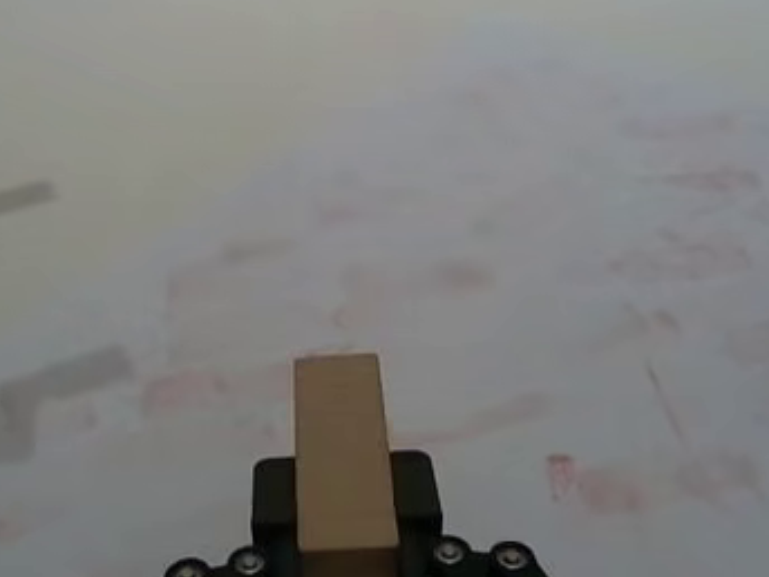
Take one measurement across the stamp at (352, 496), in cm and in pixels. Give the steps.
Physical span ≈ 1.8 cm
Edges: (297, 498), (395, 495)
Span in the image = √((395 - 297)² + (498 - 495)²) = 98 px
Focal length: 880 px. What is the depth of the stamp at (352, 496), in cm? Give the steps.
Distance from the camera = focal length · physical span / span in the image = 880 · 1.8 / 98 = 16.2 cm
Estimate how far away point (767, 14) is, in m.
0.364
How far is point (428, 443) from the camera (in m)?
0.214
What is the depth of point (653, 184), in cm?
28.5
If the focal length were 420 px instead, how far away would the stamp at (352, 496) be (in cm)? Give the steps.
Distance from the camera = focal length · physical span / span in the image = 420 · 1.8 / 98 = 7.7 cm
